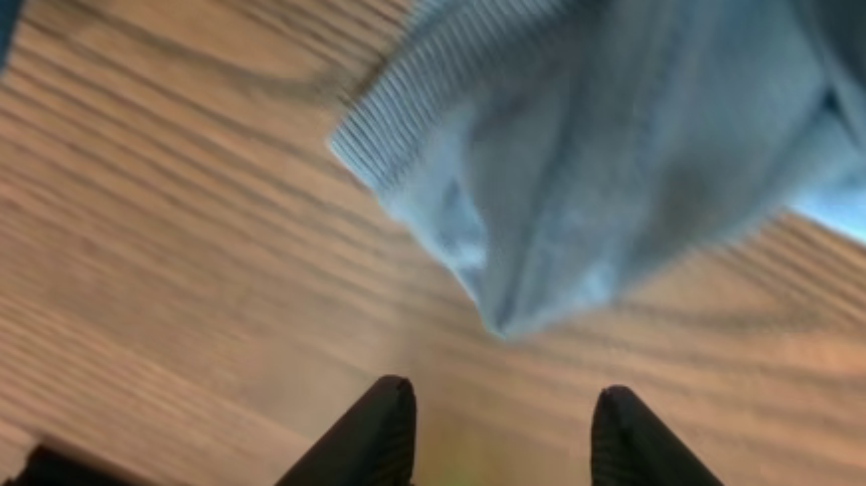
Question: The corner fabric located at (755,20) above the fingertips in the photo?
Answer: Yes.

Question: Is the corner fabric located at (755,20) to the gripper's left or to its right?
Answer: Easy: right.

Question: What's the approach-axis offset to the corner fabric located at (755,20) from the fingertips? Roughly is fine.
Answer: The corner fabric located at (755,20) is 1 in ahead.

